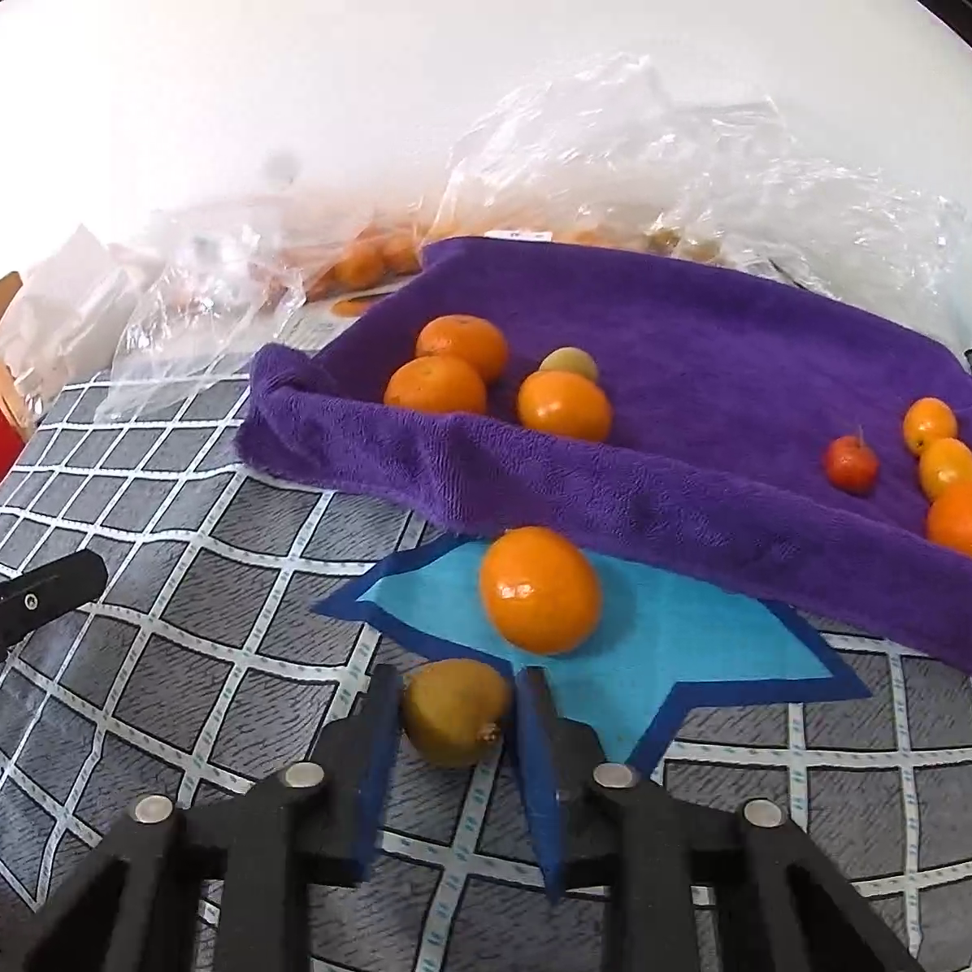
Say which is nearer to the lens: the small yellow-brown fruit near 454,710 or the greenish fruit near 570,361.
The small yellow-brown fruit.

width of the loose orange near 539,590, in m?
0.029 m.

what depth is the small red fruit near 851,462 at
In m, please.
0.147 m.

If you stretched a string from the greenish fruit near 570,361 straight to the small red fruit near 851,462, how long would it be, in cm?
12.2 cm.

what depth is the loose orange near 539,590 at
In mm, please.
123 mm.

